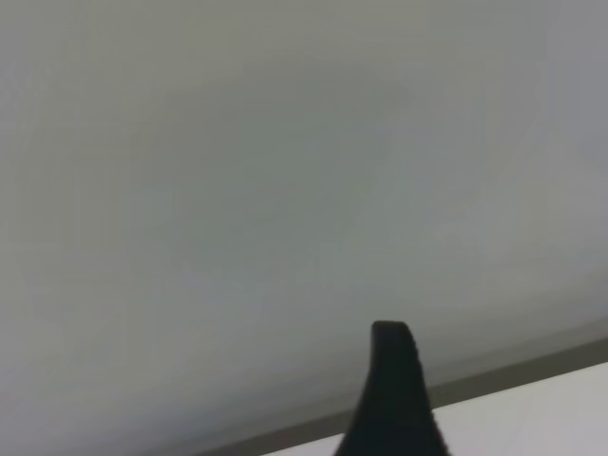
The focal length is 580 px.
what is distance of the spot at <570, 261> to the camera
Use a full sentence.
In camera coordinates, the spot at <570, 261> has a depth of 439 millimetres.
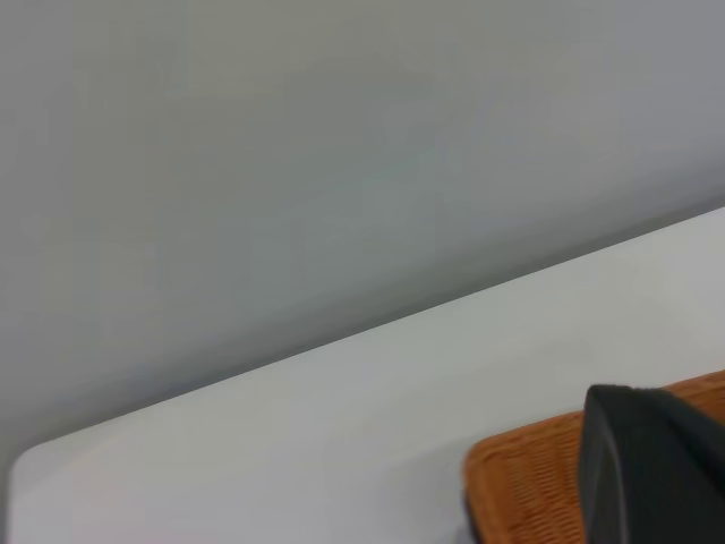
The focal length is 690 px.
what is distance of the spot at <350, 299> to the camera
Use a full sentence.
In camera coordinates, the spot at <350, 299> has a depth of 915 millimetres.
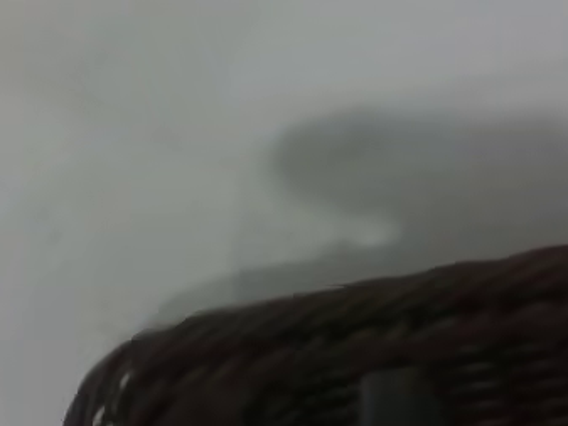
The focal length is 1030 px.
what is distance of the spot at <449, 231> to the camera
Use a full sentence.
In camera coordinates, the spot at <449, 231> has a depth of 325 millimetres.
